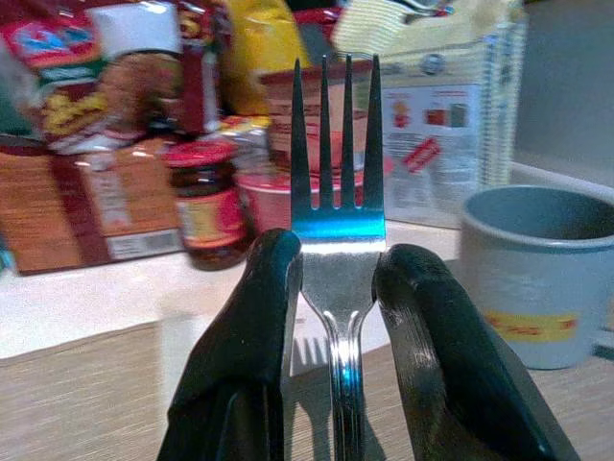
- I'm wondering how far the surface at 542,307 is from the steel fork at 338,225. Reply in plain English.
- About 136 millimetres apart.
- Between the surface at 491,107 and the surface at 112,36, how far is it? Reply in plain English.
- Estimated: 309 millimetres.
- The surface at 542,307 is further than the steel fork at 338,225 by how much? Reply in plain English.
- The surface at 542,307 is farther by 75 millimetres.
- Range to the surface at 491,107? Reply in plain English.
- Estimated at 315 millimetres.
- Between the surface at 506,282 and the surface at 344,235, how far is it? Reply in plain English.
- About 122 millimetres, straight-line.
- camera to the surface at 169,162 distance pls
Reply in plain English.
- I'd say 313 millimetres.
